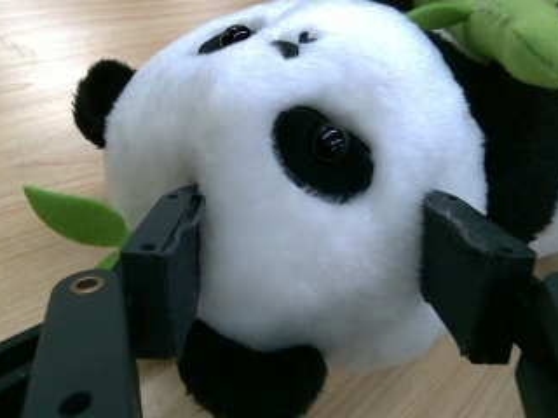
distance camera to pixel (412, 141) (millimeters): 95
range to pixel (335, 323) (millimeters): 107
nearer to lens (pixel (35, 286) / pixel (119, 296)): pixel (119, 296)
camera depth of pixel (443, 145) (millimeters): 96
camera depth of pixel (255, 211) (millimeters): 105
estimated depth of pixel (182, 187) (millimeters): 101
